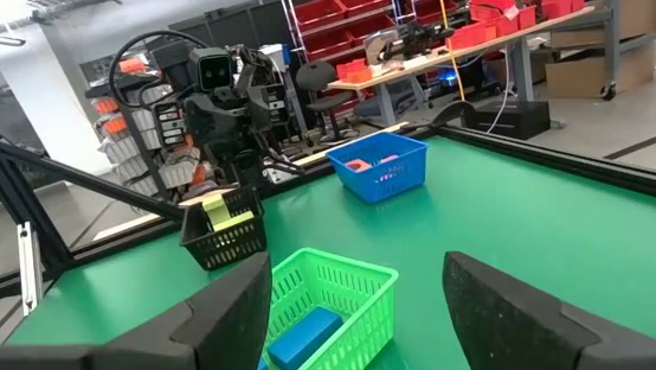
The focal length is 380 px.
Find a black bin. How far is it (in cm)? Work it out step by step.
Location: (218, 248)
Opposite edges: (182, 245), (264, 214)
Span in pixels = √((264 - 182)² + (245 - 214)²) = 88 px
True span ≈ 10.3 cm
Depth = focal length · true span / span in pixels = 380 · 10.3 / 88 = 44.5 cm
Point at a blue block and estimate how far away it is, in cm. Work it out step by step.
Location: (295, 346)
Opposite edges: (276, 364), (329, 312)
Span in pixels = √((329 - 276)² + (364 - 312)²) = 74 px
True span ≈ 5.7 cm
Depth = focal length · true span / span in pixels = 380 · 5.7 / 74 = 29.3 cm
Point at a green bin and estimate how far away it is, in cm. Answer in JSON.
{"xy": [323, 280], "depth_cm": 33.2}
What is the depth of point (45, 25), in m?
3.493
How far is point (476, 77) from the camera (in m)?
3.074
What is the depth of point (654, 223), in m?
0.329
